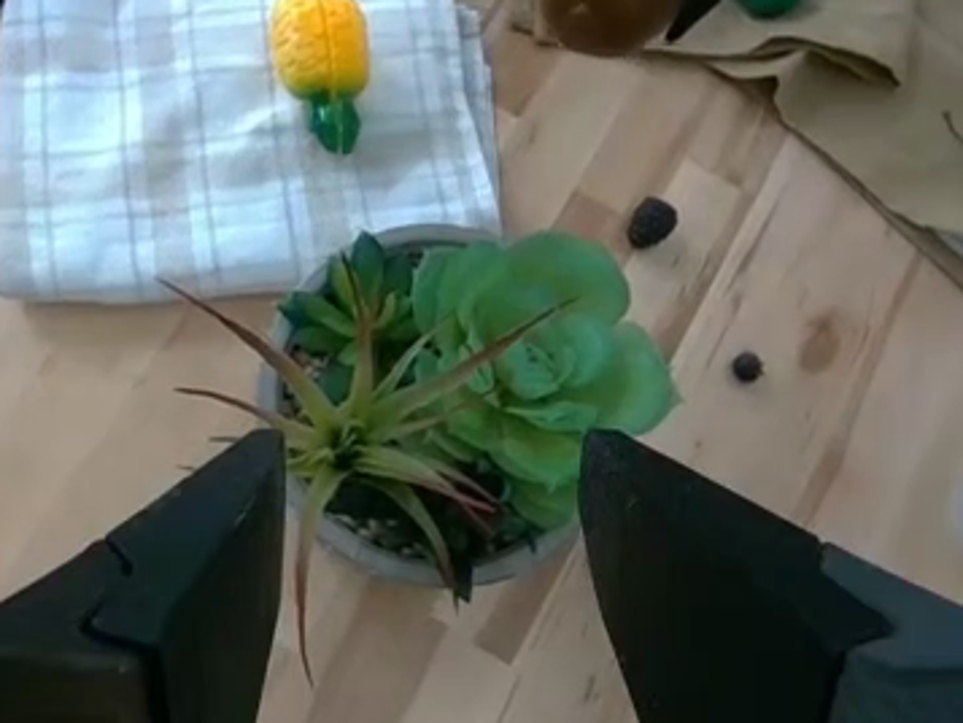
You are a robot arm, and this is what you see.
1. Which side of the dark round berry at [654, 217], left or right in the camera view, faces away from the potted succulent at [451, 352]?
right
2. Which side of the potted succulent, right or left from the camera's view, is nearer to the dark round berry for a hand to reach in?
right
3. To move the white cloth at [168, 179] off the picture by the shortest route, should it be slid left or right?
left
